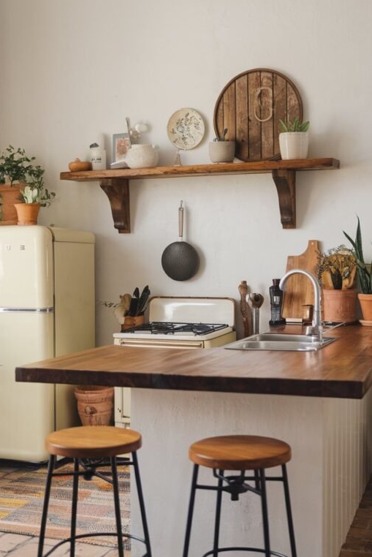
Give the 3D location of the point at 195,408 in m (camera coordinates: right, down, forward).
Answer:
(0.04, 0.52, 3.05)

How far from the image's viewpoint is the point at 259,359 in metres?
3.07

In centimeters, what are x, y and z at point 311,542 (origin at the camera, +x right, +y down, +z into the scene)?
(48, 100, 289)

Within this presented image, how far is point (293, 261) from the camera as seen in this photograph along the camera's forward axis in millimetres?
4766

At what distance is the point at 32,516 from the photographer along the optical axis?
3776 mm

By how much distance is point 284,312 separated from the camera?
4.78 m

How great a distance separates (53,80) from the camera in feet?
17.6

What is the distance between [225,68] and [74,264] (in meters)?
1.57

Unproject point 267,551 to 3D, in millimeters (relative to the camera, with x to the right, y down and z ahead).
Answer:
(268, 899, 2506)

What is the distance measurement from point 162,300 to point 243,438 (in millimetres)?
2478

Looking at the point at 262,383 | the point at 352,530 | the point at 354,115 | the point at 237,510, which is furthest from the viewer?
the point at 354,115

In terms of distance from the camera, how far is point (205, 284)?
5.03 m

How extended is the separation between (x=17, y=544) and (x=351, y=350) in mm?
1726

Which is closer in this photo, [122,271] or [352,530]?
[352,530]

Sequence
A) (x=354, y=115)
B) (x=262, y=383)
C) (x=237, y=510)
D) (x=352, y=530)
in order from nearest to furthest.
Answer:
1. (x=262, y=383)
2. (x=237, y=510)
3. (x=352, y=530)
4. (x=354, y=115)

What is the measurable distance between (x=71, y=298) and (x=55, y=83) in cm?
155

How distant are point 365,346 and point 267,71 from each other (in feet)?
6.81

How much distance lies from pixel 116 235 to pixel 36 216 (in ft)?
1.83

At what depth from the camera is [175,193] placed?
509cm

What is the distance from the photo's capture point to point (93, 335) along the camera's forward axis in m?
5.22

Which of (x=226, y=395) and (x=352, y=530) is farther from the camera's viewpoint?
(x=352, y=530)

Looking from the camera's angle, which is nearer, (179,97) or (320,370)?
(320,370)

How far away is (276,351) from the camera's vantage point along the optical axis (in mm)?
3309
